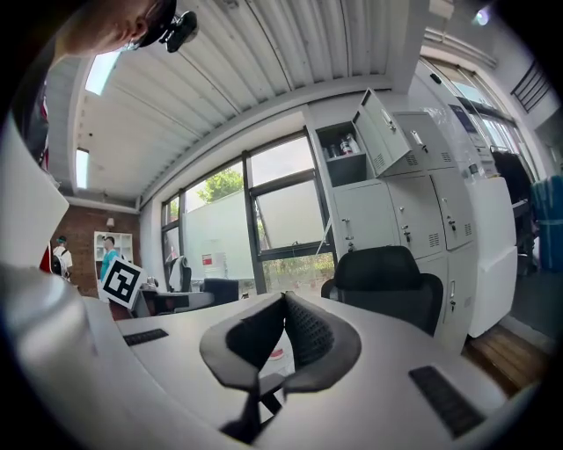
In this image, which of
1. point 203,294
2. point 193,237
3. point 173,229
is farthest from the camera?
point 173,229

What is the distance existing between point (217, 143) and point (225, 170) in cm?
44.9

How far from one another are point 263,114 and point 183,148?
5.050 ft

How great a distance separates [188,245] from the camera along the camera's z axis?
2.211 metres

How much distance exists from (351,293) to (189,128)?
264.1cm

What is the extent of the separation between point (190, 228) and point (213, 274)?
153.0 centimetres

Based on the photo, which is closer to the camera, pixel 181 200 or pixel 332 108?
pixel 332 108

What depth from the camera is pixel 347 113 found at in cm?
113.0

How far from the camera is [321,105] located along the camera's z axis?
1.241m

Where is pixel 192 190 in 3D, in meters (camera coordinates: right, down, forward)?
(-1.842, -0.752, 2.327)

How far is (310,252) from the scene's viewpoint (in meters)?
1.426

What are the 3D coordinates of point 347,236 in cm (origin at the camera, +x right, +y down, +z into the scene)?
(33.0, 4.8, 64.7)

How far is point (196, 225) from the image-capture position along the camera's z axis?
2.160m

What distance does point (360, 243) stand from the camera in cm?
62.3

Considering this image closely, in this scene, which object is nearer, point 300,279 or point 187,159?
point 300,279

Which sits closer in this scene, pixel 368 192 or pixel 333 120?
pixel 368 192

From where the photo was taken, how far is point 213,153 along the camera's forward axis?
173.8cm

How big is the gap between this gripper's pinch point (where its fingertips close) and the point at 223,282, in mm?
188

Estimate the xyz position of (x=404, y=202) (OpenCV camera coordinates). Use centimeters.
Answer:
(63.1, -13.2, 55.4)

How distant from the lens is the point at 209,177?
2140mm

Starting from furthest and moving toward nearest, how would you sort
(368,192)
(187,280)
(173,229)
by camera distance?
(173,229) > (187,280) > (368,192)

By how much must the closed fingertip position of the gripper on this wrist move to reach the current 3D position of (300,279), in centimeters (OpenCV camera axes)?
(20.3, 55.4, 139.8)

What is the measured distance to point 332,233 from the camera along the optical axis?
1.367 m

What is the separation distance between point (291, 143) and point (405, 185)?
1.585 meters

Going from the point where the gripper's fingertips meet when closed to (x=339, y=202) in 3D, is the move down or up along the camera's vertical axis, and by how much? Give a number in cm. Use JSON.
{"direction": "up", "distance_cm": 18.7}

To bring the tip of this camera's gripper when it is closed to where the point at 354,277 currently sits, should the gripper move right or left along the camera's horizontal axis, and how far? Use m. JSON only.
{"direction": "right", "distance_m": 0.322}

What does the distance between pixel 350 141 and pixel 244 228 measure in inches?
59.81
